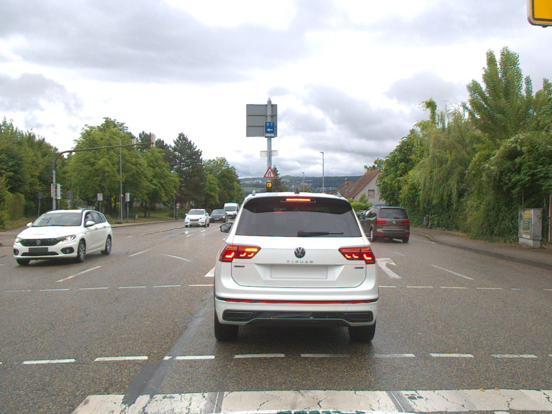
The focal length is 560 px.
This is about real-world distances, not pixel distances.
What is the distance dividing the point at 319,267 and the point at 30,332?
12.7ft

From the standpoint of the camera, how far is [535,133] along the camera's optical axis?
22238 millimetres

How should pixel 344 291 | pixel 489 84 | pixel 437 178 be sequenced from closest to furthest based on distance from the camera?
pixel 344 291
pixel 489 84
pixel 437 178

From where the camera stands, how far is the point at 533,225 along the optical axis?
20.4 metres

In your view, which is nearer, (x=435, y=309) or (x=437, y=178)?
(x=435, y=309)

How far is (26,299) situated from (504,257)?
14.5 meters

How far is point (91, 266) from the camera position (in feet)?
48.6

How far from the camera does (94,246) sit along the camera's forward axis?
1715cm

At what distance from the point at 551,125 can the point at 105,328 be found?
21257mm

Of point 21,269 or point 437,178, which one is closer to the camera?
point 21,269

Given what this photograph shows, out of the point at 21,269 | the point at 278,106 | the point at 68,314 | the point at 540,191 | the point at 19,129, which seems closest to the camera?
the point at 68,314

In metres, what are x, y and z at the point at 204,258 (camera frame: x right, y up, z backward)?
(-2.15, -1.45, -16.72)

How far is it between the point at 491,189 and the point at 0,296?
18.1 m

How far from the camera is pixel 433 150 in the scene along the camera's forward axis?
3328 cm

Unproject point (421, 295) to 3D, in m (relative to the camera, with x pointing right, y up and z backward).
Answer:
(2.59, -1.51, -9.88)

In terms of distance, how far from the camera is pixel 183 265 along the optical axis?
1461 cm

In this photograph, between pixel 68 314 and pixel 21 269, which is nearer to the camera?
pixel 68 314

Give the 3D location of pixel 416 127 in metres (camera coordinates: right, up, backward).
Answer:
(10.34, 5.57, -40.61)

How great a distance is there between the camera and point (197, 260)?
16.1 metres

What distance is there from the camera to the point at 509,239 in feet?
76.5

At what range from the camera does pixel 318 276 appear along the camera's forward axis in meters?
5.62

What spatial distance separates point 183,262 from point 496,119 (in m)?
15.8

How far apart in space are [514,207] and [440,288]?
1314 centimetres
